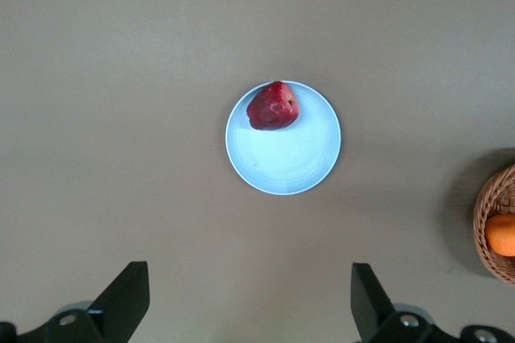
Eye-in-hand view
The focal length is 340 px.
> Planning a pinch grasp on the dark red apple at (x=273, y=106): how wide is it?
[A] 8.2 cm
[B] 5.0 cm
[A] 8.2 cm
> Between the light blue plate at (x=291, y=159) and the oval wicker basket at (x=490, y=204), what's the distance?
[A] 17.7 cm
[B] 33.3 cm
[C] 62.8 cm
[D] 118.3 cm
[B] 33.3 cm
